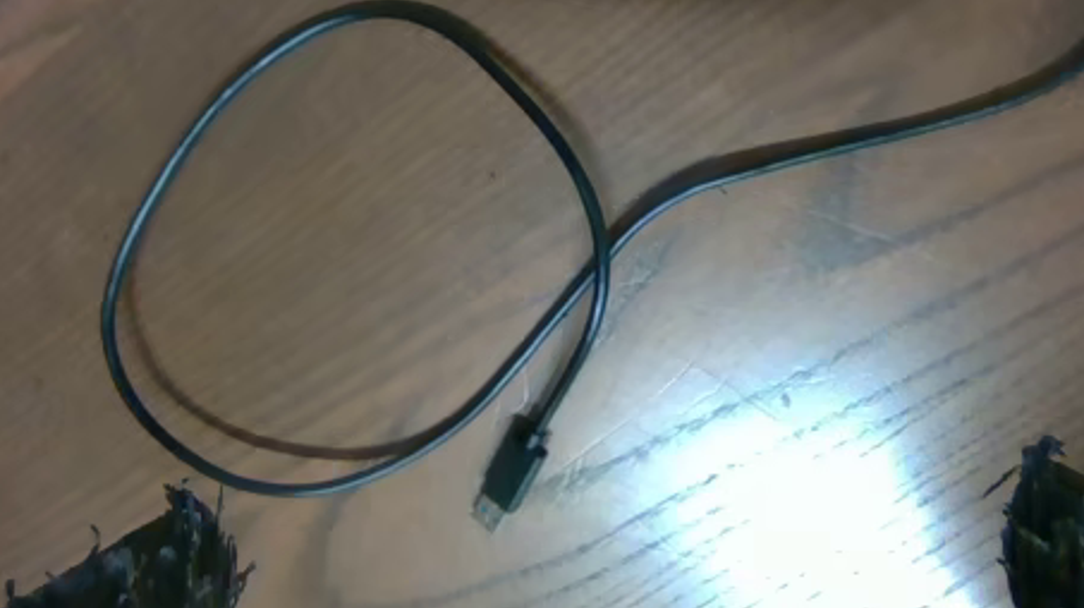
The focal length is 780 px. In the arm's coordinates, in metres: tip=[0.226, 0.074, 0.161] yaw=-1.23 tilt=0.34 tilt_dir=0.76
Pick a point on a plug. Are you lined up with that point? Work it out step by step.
Plug: at (522, 448)
Spot straight below the gripper: (667, 311)
Offset right in the picture ≈ -0.049 m
Offset up in the picture ≈ -0.049 m
Picture right, in the arm's axes = (cos(yaw), sin(yaw)) = (cos(-1.23), sin(-1.23)) = (0.334, -0.942)
Picture up, in the arm's axes = (-sin(yaw), cos(yaw)) = (0.942, 0.334)
Move = offset right · picture right + offset up · picture up = -0.049 · (0.334, -0.942) + (-0.049) · (0.942, 0.334) = (-0.063, 0.030) m
Target = tip + move = (0.226, 0.074) + (-0.063, 0.030) = (0.163, 0.104) m
Length of the move = √((-0.063)² + 0.030²) = 0.070 m
Lined up (within 0.02 m)? 0.070 ≥ 0.02, so no
